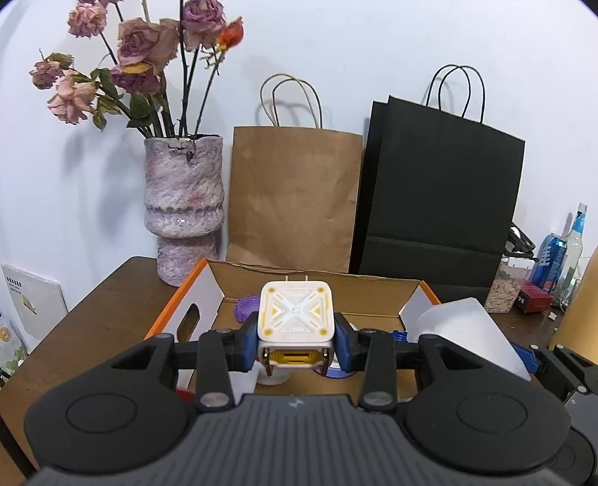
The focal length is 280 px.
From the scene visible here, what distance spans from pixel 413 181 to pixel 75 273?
2.644 ft

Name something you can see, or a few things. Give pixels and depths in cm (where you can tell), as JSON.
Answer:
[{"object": "black paper bag", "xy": [441, 202], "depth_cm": 36.0}, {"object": "brown paper bag", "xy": [295, 198], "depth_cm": 41.1}, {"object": "purple ribbed ring", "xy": [245, 307]}, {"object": "brown table", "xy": [112, 299], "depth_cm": 36.7}, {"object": "blue ring", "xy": [338, 372]}, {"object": "open cardboard box", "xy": [367, 298], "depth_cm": 40.3}]

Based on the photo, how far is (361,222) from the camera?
0.410 meters

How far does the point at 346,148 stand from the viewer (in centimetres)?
38.8

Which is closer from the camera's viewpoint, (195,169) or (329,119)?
(195,169)

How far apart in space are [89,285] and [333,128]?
2.274 ft

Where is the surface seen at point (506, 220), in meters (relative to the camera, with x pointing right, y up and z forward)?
(0.335, 0.047, 0.355)

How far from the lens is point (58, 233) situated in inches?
20.84

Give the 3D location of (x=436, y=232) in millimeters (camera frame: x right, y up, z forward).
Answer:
(205, 25, 375)

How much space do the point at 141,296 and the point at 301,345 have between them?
0.366 metres

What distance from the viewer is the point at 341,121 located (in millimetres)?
425

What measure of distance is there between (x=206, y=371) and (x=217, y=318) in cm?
31.1

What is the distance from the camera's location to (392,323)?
1.309 ft

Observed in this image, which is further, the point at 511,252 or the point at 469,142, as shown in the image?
the point at 511,252

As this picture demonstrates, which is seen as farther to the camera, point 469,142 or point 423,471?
point 469,142

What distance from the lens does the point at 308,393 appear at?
0.272 metres

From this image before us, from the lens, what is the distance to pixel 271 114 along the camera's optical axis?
16.75 inches

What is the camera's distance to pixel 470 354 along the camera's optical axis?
0.077 m
